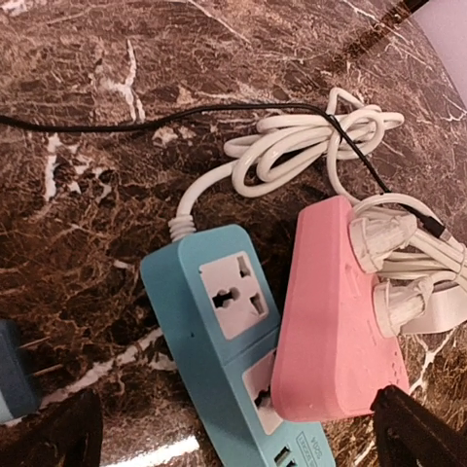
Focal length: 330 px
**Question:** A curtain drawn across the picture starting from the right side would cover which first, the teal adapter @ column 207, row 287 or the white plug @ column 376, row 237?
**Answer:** the white plug

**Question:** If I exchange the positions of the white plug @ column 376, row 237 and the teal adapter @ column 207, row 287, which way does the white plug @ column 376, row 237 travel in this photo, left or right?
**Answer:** left

